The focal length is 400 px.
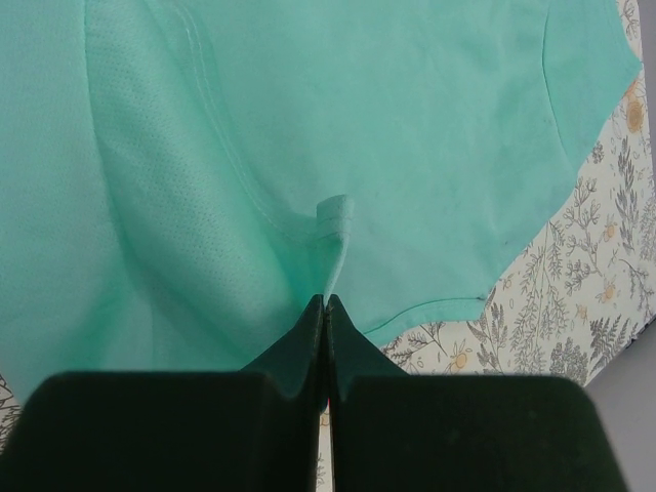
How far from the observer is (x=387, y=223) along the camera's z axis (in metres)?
0.234

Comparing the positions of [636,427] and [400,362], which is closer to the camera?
[400,362]

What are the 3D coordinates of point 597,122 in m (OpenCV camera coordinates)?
(0.218, -0.104, 0.323)

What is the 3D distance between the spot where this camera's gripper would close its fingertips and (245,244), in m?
0.039

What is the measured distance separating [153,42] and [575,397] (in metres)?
0.178

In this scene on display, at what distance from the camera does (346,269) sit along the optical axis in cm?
22.4

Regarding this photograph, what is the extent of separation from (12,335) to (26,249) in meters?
0.033

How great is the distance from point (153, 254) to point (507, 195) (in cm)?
23.0

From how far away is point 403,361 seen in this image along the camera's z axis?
0.255m

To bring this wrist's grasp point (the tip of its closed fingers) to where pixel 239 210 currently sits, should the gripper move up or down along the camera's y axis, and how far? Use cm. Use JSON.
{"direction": "up", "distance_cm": 3.6}

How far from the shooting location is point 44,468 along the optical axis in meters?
0.029

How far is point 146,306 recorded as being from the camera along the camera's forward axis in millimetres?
163

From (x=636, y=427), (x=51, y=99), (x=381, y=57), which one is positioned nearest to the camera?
(x=51, y=99)

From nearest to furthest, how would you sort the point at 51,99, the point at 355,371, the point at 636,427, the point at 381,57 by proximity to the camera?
the point at 355,371
the point at 51,99
the point at 381,57
the point at 636,427

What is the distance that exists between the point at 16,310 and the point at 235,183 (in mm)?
96

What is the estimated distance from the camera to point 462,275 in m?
0.267

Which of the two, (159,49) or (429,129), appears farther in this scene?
(429,129)

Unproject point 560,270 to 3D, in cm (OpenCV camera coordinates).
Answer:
(19.0, 1.6, 32.8)

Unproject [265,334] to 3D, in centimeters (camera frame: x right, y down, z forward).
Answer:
(-2.4, 3.2, 15.5)

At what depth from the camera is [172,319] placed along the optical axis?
164 mm

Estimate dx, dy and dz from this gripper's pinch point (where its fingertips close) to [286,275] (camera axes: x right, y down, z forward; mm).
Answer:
(-16, -9, 19)

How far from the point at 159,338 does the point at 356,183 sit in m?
0.124

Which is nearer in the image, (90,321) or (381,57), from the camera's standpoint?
(90,321)

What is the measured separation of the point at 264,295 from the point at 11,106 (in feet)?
0.360

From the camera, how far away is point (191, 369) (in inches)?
6.71

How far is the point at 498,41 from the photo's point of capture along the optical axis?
0.857ft

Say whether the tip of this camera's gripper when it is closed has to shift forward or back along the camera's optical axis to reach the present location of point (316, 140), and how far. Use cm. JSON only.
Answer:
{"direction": "forward", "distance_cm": 5.7}
